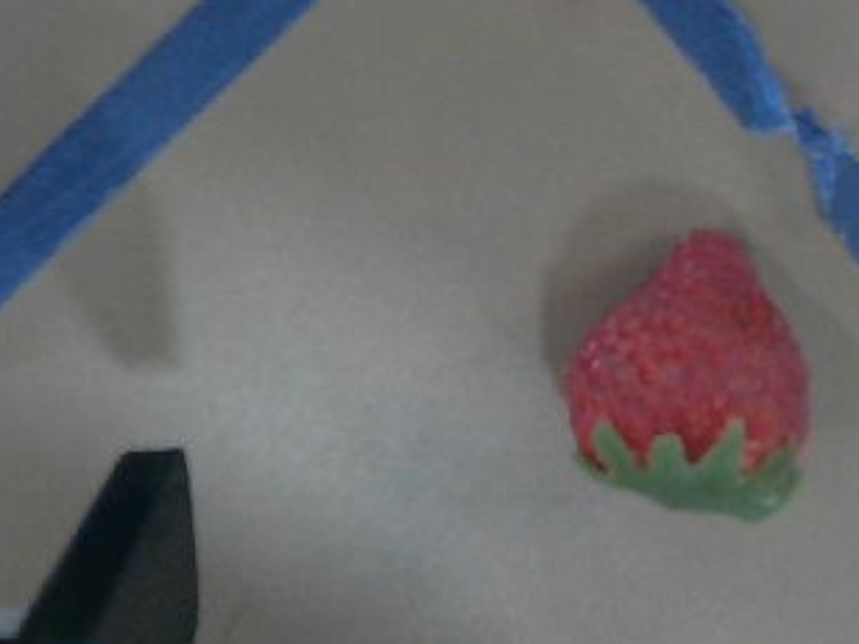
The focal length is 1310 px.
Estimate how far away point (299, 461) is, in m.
0.177
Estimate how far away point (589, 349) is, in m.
0.172
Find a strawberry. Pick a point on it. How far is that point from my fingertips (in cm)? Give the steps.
Where the fingertips would meet: pixel (581, 480), depth ~ 15.9 cm
Strawberry: pixel (684, 388), depth ~ 16.1 cm
Forward = object depth - fingertip depth = 16.1 - 15.9 = 0.2 cm
Right of the fingertips ~ 1.3 cm
Down from the fingertips ~ -1.1 cm
Distance = sqrt(forward**2 + right**2 + down**2) = sqrt(0.2**2 + 1.3**2 + (-1.1)**2) = 1.7 cm
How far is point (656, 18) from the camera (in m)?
0.174
